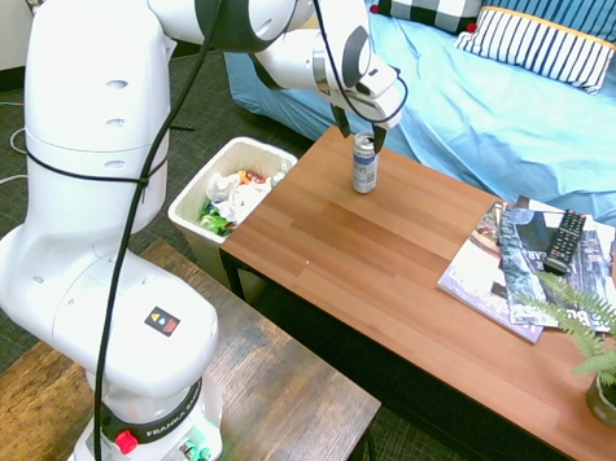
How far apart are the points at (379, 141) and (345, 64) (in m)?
0.27
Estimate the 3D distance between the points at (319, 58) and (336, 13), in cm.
8.0
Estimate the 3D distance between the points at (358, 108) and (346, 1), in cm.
22.4
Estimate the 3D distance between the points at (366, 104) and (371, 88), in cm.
6.6
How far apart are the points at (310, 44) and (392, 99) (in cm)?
19.6
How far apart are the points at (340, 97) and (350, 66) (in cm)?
21.4
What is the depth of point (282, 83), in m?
0.83
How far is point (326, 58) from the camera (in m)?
0.78
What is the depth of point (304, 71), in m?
0.80
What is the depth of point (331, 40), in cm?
78.4
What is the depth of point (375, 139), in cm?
100.9
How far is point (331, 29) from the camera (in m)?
0.80
